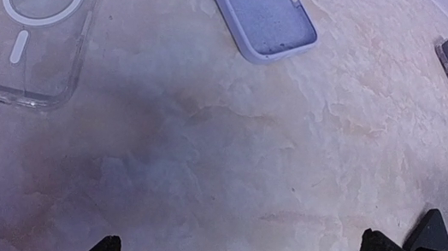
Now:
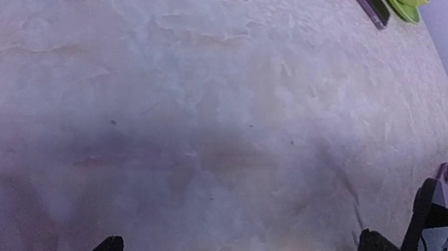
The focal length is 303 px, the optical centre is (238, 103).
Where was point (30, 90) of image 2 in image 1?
[234, 149]
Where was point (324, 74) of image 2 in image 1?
[427, 170]
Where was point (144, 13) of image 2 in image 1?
[321, 98]
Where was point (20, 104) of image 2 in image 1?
[225, 160]
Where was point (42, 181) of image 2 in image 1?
[233, 227]
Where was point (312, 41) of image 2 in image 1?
[424, 139]
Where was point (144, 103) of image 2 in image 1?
[314, 177]
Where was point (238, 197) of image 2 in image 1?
out of view
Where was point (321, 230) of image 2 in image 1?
out of view
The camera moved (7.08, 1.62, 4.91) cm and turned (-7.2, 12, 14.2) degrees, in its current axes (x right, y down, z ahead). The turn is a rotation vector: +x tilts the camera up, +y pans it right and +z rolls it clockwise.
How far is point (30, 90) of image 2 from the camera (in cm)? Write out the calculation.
Match in image 1: (234, 149)
Lens distortion: too large to triangulate
Estimated depth ≈ 13.0 cm
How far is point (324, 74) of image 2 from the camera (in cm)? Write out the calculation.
Match in image 1: (427, 170)
Lens distortion: too large to triangulate
Estimated depth ≈ 27.2 cm
